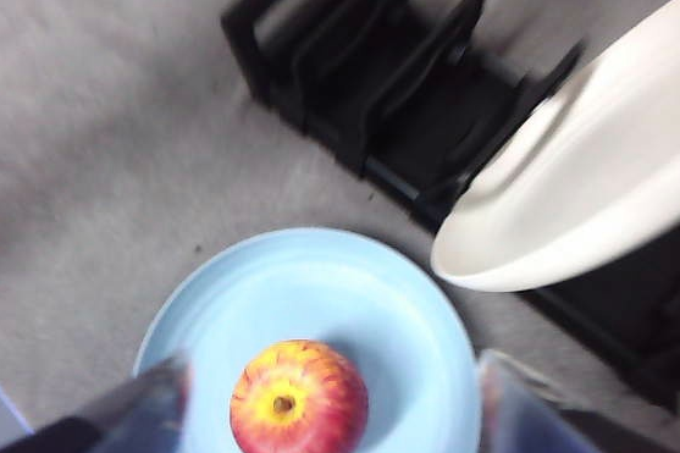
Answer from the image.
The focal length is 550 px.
Operator: To center the gripper on the apple seen at column 298, row 409, go left or right?
Robot: It's left for the apple seen at column 298, row 409.
Operator: With 4.8 centimeters more along my pointing direction, would I still be short of the apple seen at column 298, row 409? Write 1 for yes and 0 for no.
Robot: 1
Operator: Identify whether the end effector should move up or down in the wrist image to point at the apple seen at column 298, row 409.
Robot: Down in the wrist-cam view.
